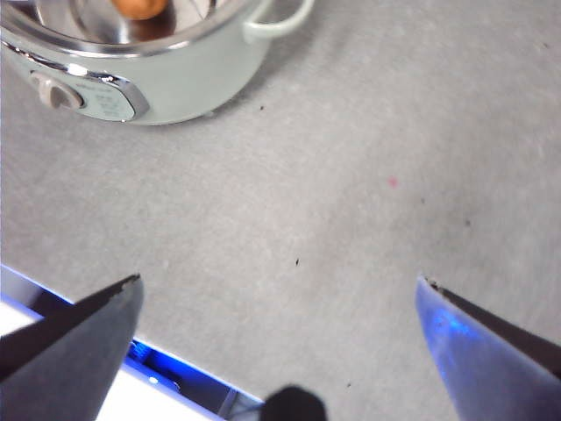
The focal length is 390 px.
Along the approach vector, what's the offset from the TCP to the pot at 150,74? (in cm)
~19.5 centimeters
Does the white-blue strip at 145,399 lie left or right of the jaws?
left
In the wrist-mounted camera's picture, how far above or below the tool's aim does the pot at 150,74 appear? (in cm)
5.9 centimeters up
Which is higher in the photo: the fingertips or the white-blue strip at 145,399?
the fingertips
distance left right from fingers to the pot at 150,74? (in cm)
10.1 centimeters left
